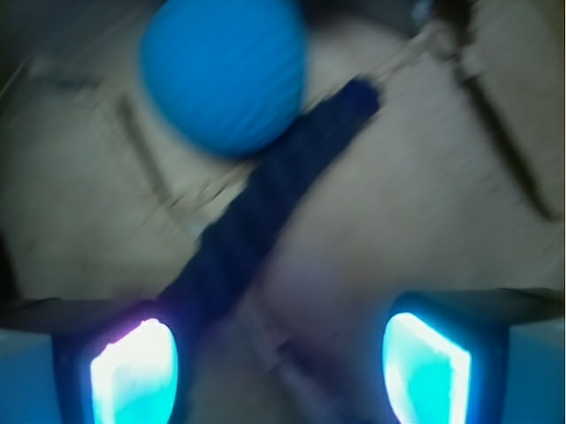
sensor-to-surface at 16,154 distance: 3.7 inches.
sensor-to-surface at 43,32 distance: 3.6 inches.
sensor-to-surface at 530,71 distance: 4.0 inches.
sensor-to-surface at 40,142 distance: 3.7 inches.
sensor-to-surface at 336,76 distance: 4.1 inches.
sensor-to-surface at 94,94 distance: 3.7 inches.
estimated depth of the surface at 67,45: 3.7 inches.
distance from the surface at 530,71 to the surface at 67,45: 6.8 inches.
